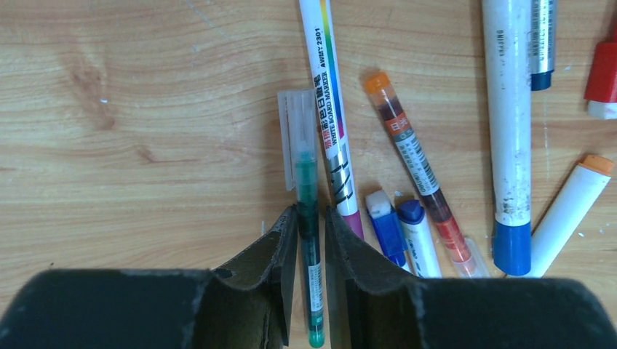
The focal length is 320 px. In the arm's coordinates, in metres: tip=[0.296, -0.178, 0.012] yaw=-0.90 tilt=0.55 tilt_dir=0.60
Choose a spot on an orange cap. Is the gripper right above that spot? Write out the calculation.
Orange cap: pixel (377, 83)
Spot straight below the gripper: (311, 214)
Offset right in the picture ≈ 0.025 m
Offset up in the picture ≈ 0.061 m
Picture right, in the arm's axes = (cos(yaw), sin(yaw)) = (cos(-0.90), sin(-0.90)) = (0.622, -0.783)
Picture up, in the arm's axes = (-sin(yaw), cos(yaw)) = (0.783, 0.622)
Move = offset right × picture right + offset up × picture up = 0.025 × (0.622, -0.783) + 0.061 × (0.783, 0.622) = (0.063, 0.018) m
New position = tip + move = (0.296, -0.178) + (0.063, 0.018) = (0.359, -0.160) m
Length of the move = √(0.063² + 0.018²) = 0.066 m
Lined up (within 0.02 m)? 0.066 ≥ 0.02, so no
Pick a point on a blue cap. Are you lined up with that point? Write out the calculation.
Blue cap: pixel (513, 236)
Spot straight below the gripper: (311, 214)
Offset right in the picture ≈ 0.096 m
Offset up in the picture ≈ -0.008 m
Picture right, in the arm's axes = (cos(yaw), sin(yaw)) = (cos(-0.90), sin(-0.90)) = (0.622, -0.783)
Picture up, in the arm's axes = (-sin(yaw), cos(yaw)) = (0.783, 0.622)
Move = offset right × picture right + offset up × picture up = 0.096 × (0.622, -0.783) + (-0.008) × (0.783, 0.622) = (0.053, -0.080) m
New position = tip + move = (0.296, -0.178) + (0.053, -0.080) = (0.349, -0.258) m
Length of the move = √(0.053² + (-0.080)²) = 0.096 m
Lined up (within 0.02 m)? 0.096 ≥ 0.02, so no
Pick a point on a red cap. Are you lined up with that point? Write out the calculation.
Red cap: pixel (600, 92)
Spot straight below the gripper: (311, 214)
Offset right in the picture ≈ 0.121 m
Offset up in the picture ≈ 0.059 m
Picture right, in the arm's axes = (cos(yaw), sin(yaw)) = (cos(-0.90), sin(-0.90)) = (0.622, -0.783)
Picture up, in the arm's axes = (-sin(yaw), cos(yaw)) = (0.783, 0.622)
Move = offset right × picture right + offset up × picture up = 0.121 × (0.622, -0.783) + 0.059 × (0.783, 0.622) = (0.121, -0.058) m
New position = tip + move = (0.296, -0.178) + (0.121, -0.058) = (0.417, -0.236) m
Length of the move = √(0.121² + (-0.058)²) = 0.134 m
Lined up (within 0.02 m)? 0.134 ≥ 0.02, so no
